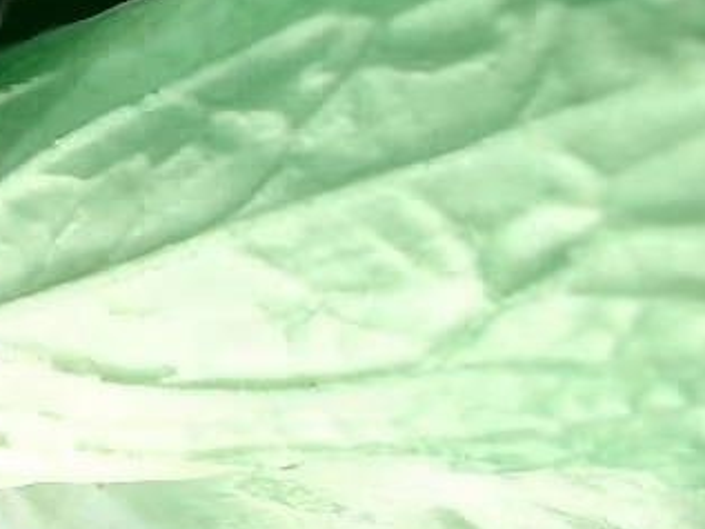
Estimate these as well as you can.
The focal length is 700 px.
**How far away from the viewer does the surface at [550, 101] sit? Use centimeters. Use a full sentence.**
The range from the camera to the surface at [550, 101] is 7.5 centimeters.

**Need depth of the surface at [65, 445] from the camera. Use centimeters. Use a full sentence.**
The camera sees the surface at [65, 445] at a depth of 9.6 centimeters.

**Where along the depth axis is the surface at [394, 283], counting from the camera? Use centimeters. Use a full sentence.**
The surface at [394, 283] has a depth from the camera of 8.2 centimeters.

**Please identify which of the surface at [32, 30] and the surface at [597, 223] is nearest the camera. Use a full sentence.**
The surface at [32, 30] and the surface at [597, 223] differ in depth, and the closer of them is the surface at [597, 223].

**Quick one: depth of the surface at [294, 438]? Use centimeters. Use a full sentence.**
The camera sees the surface at [294, 438] at a depth of 9.7 centimeters.

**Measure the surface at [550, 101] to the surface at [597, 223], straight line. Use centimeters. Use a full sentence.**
Taking depth into account, the surface at [550, 101] and the surface at [597, 223] are 1.3 centimeters apart.

